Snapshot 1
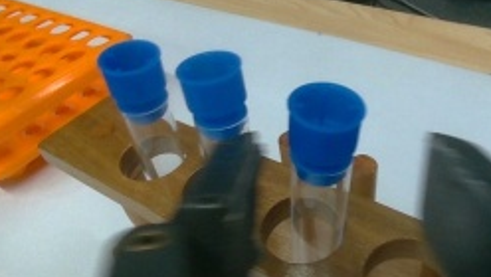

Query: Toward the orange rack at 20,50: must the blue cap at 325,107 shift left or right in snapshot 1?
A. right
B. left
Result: B. left
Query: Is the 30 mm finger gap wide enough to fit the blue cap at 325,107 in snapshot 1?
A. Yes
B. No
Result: A. Yes
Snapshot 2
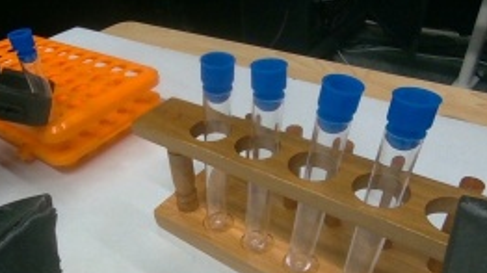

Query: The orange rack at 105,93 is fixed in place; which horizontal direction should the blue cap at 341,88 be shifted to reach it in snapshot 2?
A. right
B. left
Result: B. left
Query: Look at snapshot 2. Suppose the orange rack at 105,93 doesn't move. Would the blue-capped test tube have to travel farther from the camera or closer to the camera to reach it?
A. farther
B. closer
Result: A. farther
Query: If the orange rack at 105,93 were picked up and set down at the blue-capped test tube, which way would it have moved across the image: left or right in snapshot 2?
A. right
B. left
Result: A. right
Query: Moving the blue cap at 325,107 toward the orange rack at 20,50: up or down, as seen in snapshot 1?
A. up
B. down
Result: A. up
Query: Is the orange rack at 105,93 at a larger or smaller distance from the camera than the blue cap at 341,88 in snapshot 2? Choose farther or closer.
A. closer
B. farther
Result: B. farther
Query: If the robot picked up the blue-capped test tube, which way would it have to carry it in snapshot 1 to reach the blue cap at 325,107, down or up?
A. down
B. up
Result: A. down
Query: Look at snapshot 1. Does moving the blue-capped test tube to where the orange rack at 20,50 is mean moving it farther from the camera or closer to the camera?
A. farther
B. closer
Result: A. farther
